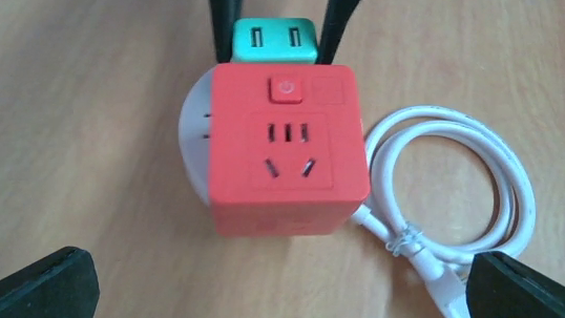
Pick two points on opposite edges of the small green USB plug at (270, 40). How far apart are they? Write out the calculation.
True size ≈ 3.9 cm
Edges: (233, 40), (316, 40)
Size in pixels = 316 - 233 = 83 px
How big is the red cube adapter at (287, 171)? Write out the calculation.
True size ≈ 7.4 cm
Edges: (287, 64), (287, 235)
Size in pixels = 235 - 64 = 171 px
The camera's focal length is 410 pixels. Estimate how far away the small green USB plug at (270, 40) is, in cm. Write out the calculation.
Distance = focal length × true size / size in pixels = 410 × 3.9 / 83 = 19.3 cm
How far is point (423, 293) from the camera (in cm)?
21.9
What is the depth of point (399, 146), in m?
0.251
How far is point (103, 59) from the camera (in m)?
0.267
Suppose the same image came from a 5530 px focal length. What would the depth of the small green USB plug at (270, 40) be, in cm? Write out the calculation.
Distance = focal length × true size / size in pixels = 5530 × 3.9 / 83 = 259.8 cm
